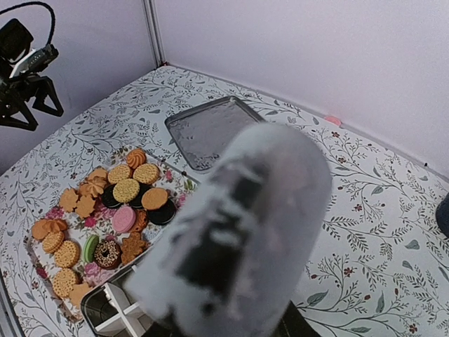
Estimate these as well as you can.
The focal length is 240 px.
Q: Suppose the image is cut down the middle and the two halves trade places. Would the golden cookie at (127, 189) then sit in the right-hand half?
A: yes
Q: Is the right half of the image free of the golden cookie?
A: yes
